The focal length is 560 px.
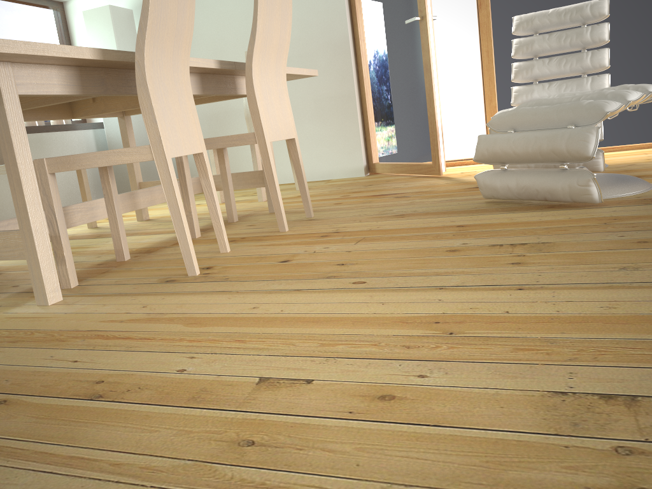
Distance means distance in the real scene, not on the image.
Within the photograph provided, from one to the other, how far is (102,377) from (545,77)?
3.27m

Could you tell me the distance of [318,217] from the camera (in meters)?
2.71

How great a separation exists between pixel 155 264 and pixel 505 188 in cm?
145

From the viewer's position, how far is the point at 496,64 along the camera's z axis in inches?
160

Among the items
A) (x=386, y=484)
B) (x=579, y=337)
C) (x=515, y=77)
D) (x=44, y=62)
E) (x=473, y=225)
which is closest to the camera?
(x=386, y=484)

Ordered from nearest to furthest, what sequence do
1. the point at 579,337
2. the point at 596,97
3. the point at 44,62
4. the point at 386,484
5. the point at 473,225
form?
1. the point at 386,484
2. the point at 579,337
3. the point at 44,62
4. the point at 473,225
5. the point at 596,97

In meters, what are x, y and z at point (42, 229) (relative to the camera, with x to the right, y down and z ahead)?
(-0.85, 0.01, 1.69)

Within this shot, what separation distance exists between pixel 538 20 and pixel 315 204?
186cm

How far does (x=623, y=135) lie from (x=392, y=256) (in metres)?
2.88

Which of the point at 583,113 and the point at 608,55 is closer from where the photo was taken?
the point at 583,113

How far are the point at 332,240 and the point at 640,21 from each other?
2929 millimetres

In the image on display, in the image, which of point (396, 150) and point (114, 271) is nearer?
point (114, 271)

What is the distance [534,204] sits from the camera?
2.33m

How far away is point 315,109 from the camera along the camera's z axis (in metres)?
4.43

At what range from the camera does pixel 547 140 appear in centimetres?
218

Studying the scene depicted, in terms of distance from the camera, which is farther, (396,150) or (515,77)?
(396,150)

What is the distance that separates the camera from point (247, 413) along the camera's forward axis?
0.89 m

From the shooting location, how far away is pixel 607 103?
6.98 ft

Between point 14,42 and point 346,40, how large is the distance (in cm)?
303

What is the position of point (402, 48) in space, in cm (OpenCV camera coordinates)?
(52, -121, 380)

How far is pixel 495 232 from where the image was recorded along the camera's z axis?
1.92 m

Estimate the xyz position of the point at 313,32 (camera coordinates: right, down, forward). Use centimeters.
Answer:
(-9, -148, 430)

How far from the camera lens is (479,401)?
2.75ft
